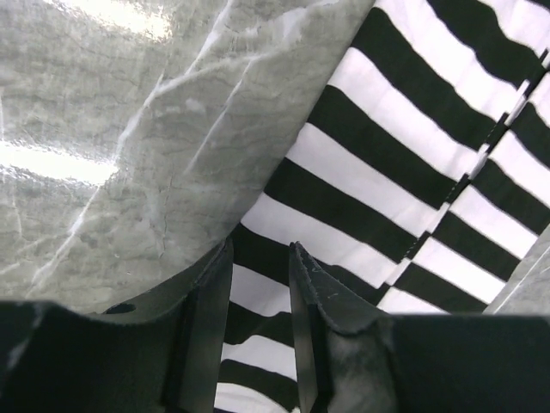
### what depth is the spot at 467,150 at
~19.8 cm

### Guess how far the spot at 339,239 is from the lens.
~19.3 cm

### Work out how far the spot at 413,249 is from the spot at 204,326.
~15.8 cm

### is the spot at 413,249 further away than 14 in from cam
no

